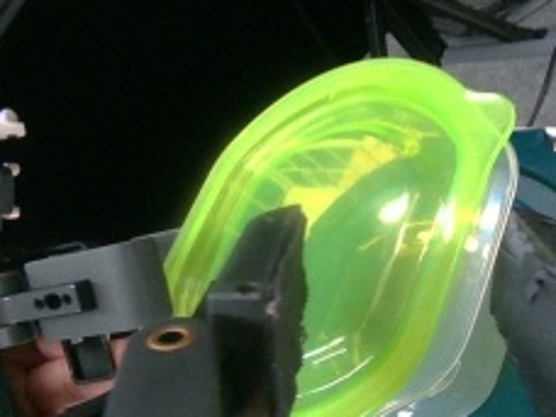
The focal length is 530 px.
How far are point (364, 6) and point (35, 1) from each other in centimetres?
88.2

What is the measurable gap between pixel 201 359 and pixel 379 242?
6.8 cm

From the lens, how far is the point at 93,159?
1.168 m

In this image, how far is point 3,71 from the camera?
105.7 cm

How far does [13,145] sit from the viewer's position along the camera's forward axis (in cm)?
107.3

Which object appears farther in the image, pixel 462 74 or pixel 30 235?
pixel 462 74

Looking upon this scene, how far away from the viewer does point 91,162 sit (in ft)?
3.825

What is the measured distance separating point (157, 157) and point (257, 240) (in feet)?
3.964

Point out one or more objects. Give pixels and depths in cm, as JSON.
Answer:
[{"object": "green lid", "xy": [369, 213], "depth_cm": 13.2}]

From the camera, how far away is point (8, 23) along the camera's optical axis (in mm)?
1053

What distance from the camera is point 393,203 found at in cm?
12.7

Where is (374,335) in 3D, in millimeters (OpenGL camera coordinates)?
(21, -27, -111)

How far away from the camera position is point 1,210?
24.1 centimetres

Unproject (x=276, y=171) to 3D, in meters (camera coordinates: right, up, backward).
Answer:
(0.000, 0.011, -0.164)

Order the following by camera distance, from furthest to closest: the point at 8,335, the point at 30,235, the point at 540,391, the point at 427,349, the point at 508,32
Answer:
1. the point at 508,32
2. the point at 30,235
3. the point at 8,335
4. the point at 427,349
5. the point at 540,391

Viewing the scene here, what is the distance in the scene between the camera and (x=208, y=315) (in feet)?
0.246

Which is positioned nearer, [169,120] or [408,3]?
[169,120]

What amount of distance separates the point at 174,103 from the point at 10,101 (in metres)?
0.336
